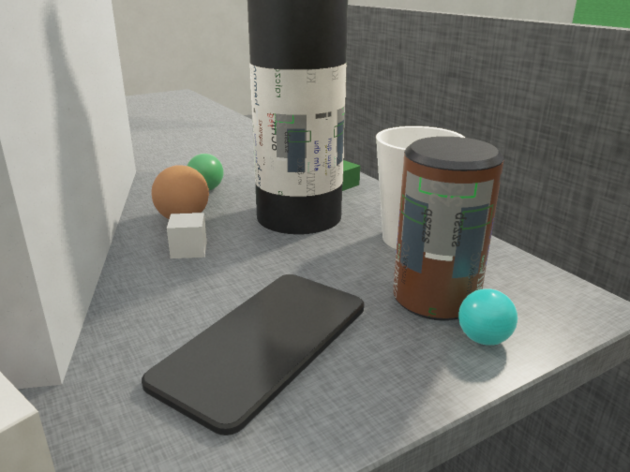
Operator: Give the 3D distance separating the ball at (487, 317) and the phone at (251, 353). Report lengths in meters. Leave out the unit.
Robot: 0.155
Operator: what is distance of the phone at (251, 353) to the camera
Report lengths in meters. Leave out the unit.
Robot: 0.357
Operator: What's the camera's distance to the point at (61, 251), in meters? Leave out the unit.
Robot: 0.359
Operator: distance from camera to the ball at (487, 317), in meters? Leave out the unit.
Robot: 0.361
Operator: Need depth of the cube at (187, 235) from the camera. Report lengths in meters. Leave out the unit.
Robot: 0.481
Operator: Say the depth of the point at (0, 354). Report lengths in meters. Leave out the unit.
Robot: 0.324
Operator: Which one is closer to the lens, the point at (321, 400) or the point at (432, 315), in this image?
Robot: point at (321, 400)
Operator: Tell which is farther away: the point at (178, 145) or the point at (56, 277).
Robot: point at (178, 145)
